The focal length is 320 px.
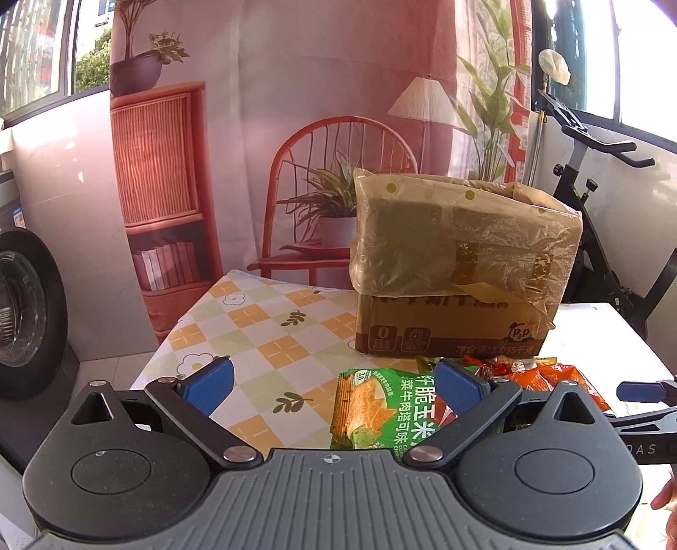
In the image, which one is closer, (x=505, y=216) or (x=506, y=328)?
(x=505, y=216)

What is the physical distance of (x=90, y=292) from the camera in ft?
2.940

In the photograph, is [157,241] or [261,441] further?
[157,241]

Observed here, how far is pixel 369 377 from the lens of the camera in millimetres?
259

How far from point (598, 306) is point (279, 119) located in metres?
0.832

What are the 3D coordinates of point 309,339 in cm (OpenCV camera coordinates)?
(-3.4, 7.8, 45.7)

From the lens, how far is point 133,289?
95.9cm

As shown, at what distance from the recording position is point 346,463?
5.8cm

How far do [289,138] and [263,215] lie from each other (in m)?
0.186

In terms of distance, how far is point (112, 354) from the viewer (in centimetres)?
103.5

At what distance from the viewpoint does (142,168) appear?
0.534 meters

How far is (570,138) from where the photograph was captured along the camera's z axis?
107.9 centimetres

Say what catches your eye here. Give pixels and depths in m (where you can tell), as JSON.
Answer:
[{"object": "window", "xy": [643, 55]}, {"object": "pale tiled floor", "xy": [105, 372], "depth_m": 0.968}, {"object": "printed backdrop", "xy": [295, 85], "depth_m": 0.580}, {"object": "table", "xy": [253, 321], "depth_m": 0.492}, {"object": "red chair", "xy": [334, 169], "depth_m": 0.710}, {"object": "washing machine", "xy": [25, 313]}]

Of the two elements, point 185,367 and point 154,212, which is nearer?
point 185,367

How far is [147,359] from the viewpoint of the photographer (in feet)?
3.453

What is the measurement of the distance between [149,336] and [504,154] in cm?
144.0

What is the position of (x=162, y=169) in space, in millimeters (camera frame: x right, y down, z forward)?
(-349, -238, 554)

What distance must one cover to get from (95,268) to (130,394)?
3.591 feet
